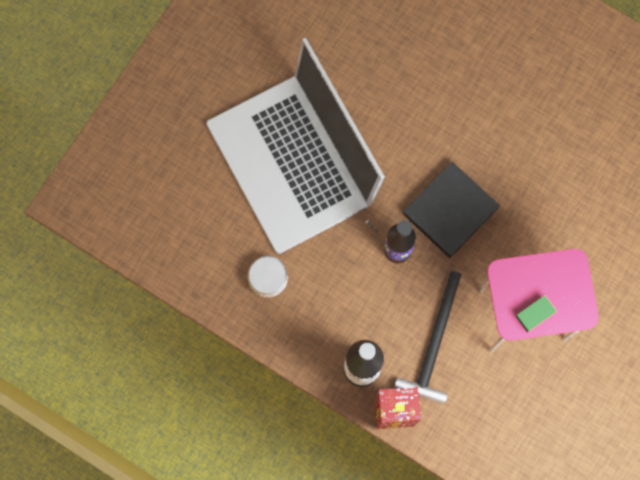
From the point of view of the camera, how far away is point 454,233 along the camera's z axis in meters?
2.959

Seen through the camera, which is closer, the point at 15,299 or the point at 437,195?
the point at 437,195

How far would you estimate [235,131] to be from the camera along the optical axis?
9.912 feet

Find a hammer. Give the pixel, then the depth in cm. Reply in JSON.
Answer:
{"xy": [434, 345], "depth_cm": 291.2}

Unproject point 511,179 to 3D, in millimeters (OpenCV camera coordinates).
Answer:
(422, -133, 3015)

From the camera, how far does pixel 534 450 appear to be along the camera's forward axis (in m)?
2.893

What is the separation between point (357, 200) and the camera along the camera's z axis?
2991 millimetres

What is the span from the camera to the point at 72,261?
3.763 m

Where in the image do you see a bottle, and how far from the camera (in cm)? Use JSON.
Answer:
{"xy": [399, 242], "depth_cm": 281.2}

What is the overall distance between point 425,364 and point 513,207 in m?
0.402

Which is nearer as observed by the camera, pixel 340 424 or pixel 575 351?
pixel 575 351

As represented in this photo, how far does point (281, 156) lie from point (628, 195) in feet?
2.518

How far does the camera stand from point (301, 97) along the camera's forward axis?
3.038m

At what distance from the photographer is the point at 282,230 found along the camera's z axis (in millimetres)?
2976

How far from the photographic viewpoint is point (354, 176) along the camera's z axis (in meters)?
2.972

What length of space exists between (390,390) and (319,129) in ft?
2.085

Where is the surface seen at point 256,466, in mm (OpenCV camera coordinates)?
(-169, 604, 3651)

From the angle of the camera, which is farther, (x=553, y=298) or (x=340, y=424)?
(x=340, y=424)

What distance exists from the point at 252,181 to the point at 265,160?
2.18 inches
